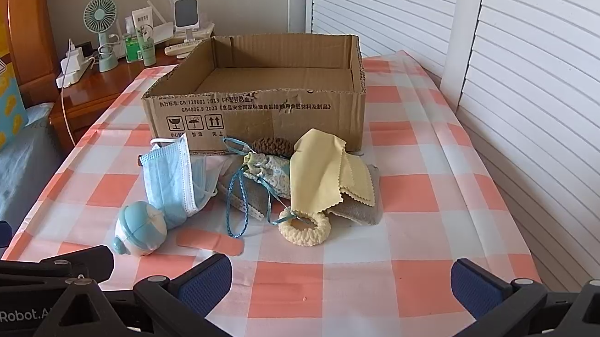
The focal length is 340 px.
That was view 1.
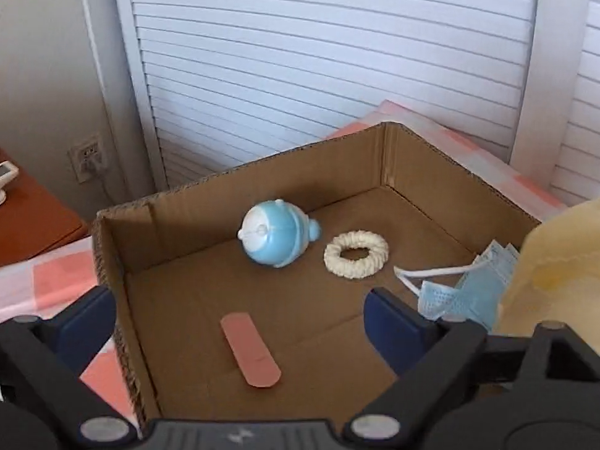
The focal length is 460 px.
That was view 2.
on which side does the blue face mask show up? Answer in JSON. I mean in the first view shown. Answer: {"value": "left"}
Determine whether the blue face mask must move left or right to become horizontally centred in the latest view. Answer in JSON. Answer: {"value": "left"}
